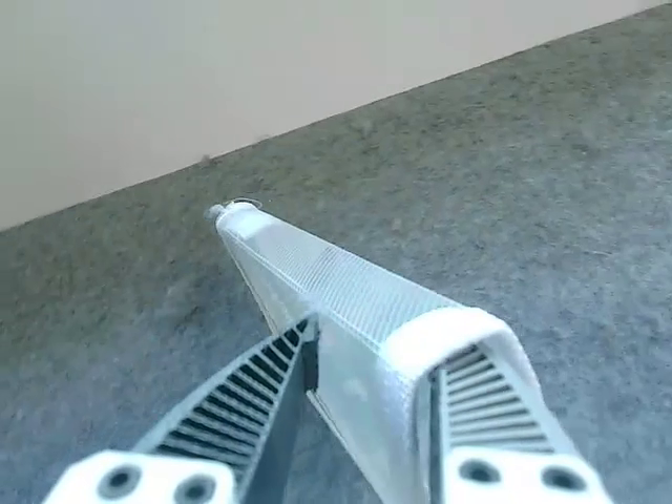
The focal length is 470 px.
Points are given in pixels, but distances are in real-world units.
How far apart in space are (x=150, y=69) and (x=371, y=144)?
0.20 meters

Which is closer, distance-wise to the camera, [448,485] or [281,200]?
[448,485]

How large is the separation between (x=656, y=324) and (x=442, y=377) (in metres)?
0.26

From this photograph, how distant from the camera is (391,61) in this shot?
1.536ft

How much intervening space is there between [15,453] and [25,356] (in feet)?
0.26

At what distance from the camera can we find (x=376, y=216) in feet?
1.29

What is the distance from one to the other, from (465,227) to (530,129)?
12.6 centimetres

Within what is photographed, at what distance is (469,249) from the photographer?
355 mm

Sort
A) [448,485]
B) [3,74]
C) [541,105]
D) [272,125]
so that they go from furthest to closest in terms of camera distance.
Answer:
[272,125] → [541,105] → [3,74] → [448,485]

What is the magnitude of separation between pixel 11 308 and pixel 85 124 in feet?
0.57

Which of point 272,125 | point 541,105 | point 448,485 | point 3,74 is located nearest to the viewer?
point 448,485

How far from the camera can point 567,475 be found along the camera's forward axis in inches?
2.85

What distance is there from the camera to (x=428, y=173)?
41.3cm

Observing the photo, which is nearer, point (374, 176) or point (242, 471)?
point (242, 471)

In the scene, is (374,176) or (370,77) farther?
(370,77)

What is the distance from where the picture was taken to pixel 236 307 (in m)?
0.36

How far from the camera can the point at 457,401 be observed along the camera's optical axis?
93 millimetres

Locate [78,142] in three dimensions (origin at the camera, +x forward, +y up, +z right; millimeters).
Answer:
(437, 102, -237)

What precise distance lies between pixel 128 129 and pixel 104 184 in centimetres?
6.8

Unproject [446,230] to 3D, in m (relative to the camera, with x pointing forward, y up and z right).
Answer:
(0.370, 0.018, 0.086)

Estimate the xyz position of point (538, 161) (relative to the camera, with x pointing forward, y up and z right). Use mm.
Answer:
(396, 76, 168)

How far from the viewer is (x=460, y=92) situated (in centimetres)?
47.4

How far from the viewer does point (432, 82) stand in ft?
1.62
